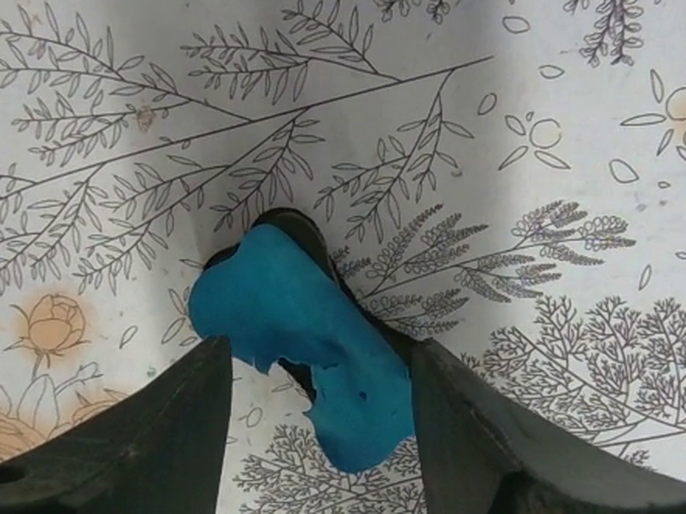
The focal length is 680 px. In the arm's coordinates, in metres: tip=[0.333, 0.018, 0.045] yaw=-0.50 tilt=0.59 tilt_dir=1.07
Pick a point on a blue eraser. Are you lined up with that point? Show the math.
Blue eraser: at (269, 302)
Going straight down, the gripper lands at: (319, 326)
Gap right in the image ~ -0.012 m
Gap up in the image ~ 0.006 m
Image right, in the arm's axes = (cos(yaw), sin(yaw)) = (cos(-0.50), sin(-0.50)) = (0.878, -0.479)
Image up, in the arm's axes = (-sin(yaw), cos(yaw)) = (0.479, 0.878)
Move = gap right * image right + gap up * image up = -0.012 * (0.878, -0.479) + 0.006 * (0.479, 0.878) = (-0.008, 0.011) m
Goal = tip + move = (0.333, 0.018) + (-0.008, 0.011) = (0.325, 0.029) m
Distance to move = sqrt((-0.008)**2 + 0.011**2) = 0.014 m
Lined up (within 0.02 m)? 0.014 < 0.02, so yes
